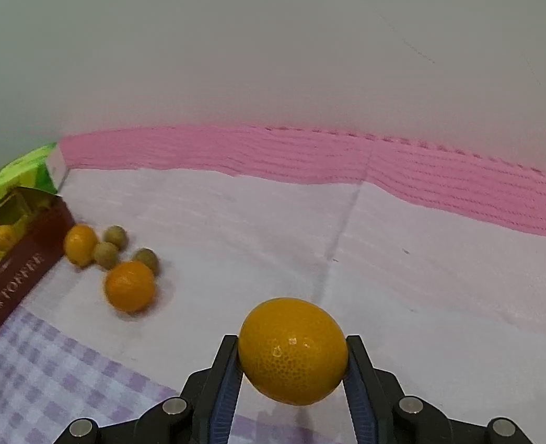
From this vantage point, how far off is the spot at (114, 307)? A rough figure will do. Spell it out. Answer: Twenty-one centimetres
the spot at (400, 149) or the spot at (209, 305) nearer to camera Answer: The spot at (209, 305)
Looking at this photo, what's the depth of the spot at (254, 239)? A rough figure will do. Spell it out. Answer: Twenty-eight centimetres
Can you tell how far the spot at (251, 332) is from the camera? A rough figure will do. Spell it out. Answer: Ten centimetres
What's the range from the camera to the spot at (116, 345)? A rough figure will do. Spell it out. Answer: Twenty centimetres
What's the range from the camera to the spot at (154, 194)? A rough figure will do. Spell it out. Answer: Thirty-six centimetres
